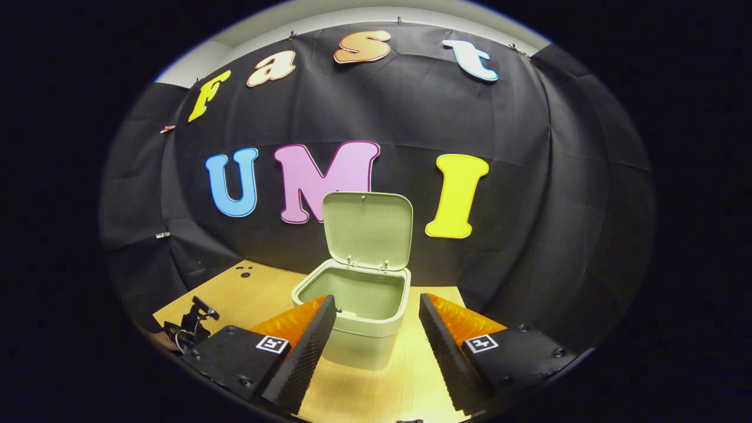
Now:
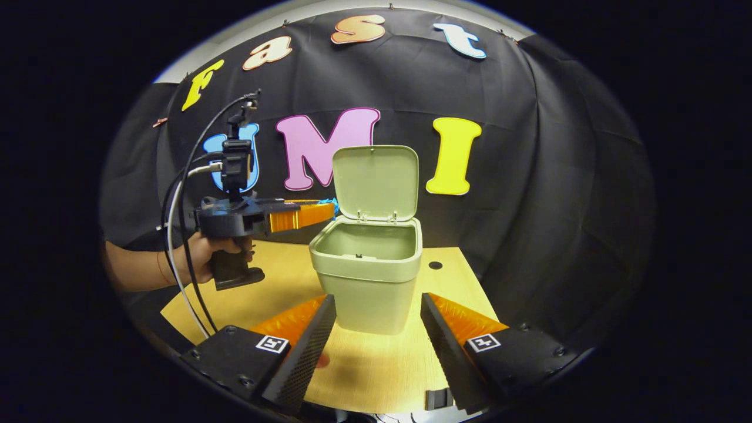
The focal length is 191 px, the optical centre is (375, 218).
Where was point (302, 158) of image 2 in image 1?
[299, 191]
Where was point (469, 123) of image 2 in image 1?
[475, 160]
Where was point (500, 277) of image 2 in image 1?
[496, 317]
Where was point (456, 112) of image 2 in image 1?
[463, 147]
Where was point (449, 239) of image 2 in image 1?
[447, 279]
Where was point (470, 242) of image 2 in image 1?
[469, 282]
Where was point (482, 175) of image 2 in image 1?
[487, 215]
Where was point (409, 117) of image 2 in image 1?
[411, 153]
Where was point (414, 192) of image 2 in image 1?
[407, 242]
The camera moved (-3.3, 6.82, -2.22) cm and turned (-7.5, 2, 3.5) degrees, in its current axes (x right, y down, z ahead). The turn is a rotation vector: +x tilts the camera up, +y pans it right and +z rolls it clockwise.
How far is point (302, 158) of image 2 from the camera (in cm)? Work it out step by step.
In image 1: (299, 191)
Lens distortion: too large to triangulate
Depth by eye ≈ 58.9 cm
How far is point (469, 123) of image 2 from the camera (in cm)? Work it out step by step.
In image 1: (475, 160)
Lens distortion: too large to triangulate
Depth by eye ≈ 47.6 cm
